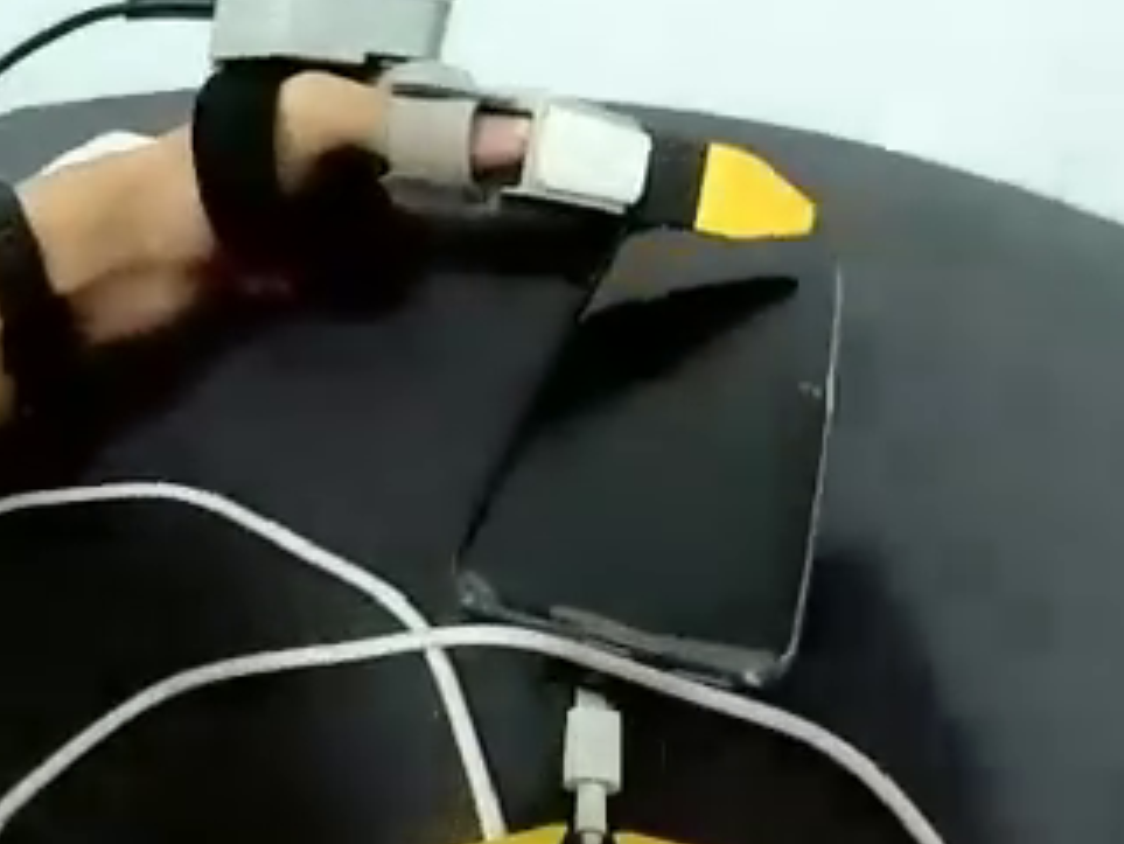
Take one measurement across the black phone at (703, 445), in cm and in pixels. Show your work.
True size ≈ 7.4 cm
Opposite edges: (540, 398), (819, 479)
Apparent size = √((819 − 540)² + (479 − 398)²) = 291 px
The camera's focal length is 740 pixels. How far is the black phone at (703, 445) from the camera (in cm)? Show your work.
Distance from the camera = focal length × true size ÷ apparent size = 740 × 7.4 ÷ 291 = 18.8 cm
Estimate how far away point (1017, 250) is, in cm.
27.8
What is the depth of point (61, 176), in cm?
14.9
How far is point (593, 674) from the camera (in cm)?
14.6
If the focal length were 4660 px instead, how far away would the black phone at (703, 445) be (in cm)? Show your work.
Distance from the camera = focal length × true size ÷ apparent size = 4660 × 7.4 ÷ 291 = 118.5 cm
